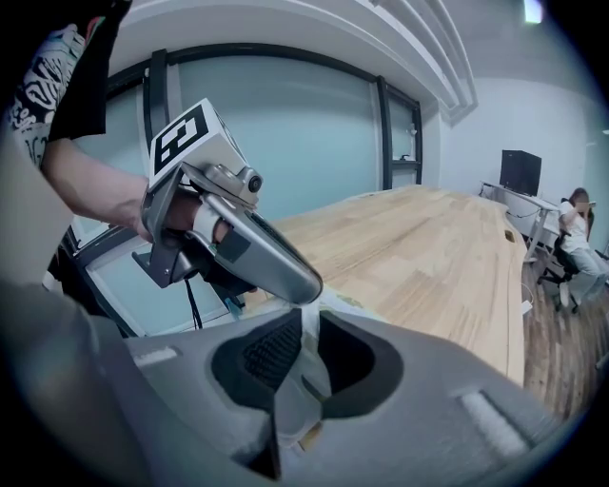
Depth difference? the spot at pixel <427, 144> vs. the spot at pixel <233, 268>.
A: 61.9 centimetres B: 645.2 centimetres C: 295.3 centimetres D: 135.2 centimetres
D
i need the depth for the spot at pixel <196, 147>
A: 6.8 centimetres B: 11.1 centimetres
A
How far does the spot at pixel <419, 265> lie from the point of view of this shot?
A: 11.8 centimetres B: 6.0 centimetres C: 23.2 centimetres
C
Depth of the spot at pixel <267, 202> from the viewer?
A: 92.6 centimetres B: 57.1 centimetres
A
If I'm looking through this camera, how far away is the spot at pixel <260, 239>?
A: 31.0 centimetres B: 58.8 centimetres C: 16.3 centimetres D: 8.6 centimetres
D
